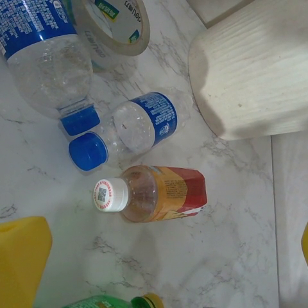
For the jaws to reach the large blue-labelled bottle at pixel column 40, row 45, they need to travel 3.8 inches to the left, 2.1 inches up and 4.6 inches forward.
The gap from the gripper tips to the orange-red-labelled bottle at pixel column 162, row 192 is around 5.7 inches.
